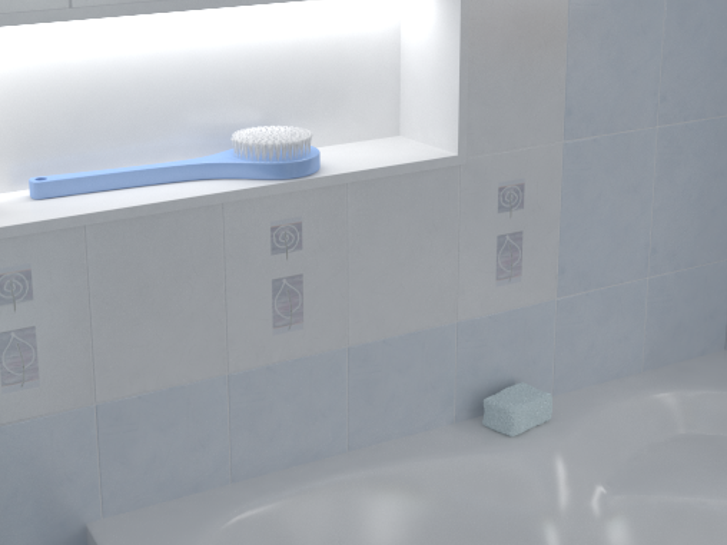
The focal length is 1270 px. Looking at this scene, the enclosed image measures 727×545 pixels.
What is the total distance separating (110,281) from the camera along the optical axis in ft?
6.93

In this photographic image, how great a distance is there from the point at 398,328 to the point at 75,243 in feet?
2.29

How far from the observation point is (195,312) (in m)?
2.22

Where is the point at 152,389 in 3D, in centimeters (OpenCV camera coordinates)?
(-37, 21, 222)

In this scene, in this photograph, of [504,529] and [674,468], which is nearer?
[504,529]

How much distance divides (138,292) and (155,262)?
0.19 ft

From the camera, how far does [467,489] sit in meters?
2.47

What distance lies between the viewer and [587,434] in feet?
8.60

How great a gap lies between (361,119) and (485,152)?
0.84ft

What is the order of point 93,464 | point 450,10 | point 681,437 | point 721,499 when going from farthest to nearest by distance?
point 681,437
point 721,499
point 450,10
point 93,464

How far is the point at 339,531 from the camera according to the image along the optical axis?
7.84 feet

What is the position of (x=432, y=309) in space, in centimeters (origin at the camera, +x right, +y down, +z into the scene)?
(13, 7, 250)

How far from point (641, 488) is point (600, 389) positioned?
0.28m

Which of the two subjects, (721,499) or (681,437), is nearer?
(721,499)

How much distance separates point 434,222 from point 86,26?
2.48 feet

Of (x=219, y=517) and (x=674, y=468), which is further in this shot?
(x=674, y=468)

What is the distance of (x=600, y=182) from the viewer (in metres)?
2.65

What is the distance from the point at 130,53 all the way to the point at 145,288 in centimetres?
42

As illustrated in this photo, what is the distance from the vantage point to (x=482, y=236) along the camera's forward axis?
2521 millimetres

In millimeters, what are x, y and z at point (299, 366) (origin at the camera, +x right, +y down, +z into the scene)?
(-119, 175, 2372)

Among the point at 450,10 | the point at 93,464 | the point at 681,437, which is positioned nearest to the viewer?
the point at 93,464

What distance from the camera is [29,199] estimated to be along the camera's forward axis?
2.13 meters

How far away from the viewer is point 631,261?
9.05 ft
